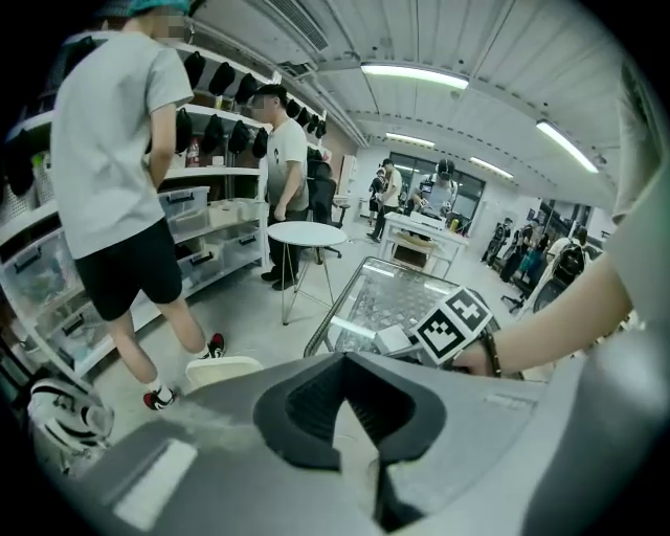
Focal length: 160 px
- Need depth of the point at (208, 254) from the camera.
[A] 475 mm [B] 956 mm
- [B] 956 mm
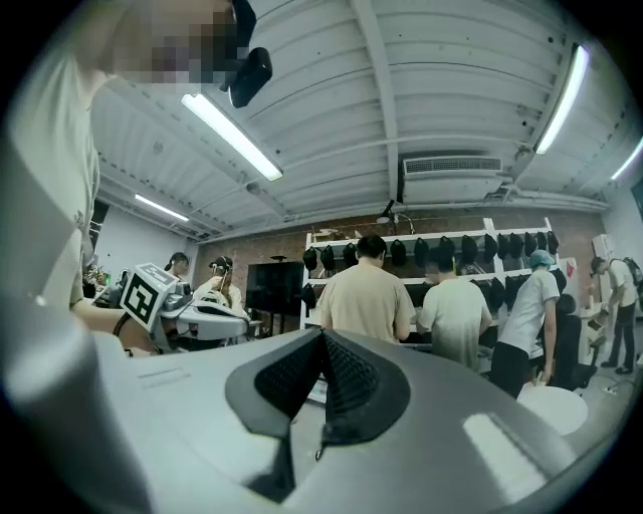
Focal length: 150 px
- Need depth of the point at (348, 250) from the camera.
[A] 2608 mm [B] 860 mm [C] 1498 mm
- [C] 1498 mm
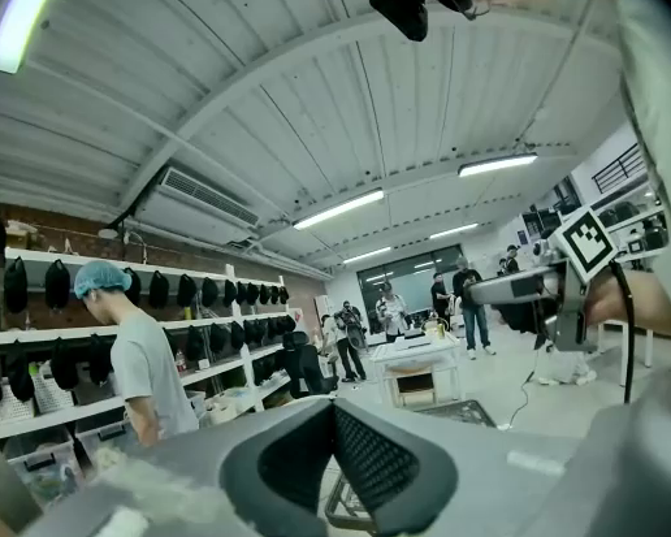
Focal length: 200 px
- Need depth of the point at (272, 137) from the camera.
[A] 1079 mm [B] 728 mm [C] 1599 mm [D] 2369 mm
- [C] 1599 mm
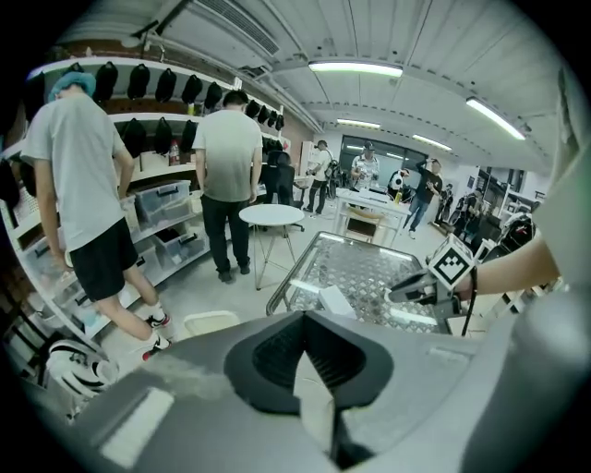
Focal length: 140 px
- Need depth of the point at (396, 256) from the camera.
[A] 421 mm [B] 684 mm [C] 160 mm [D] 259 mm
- [B] 684 mm
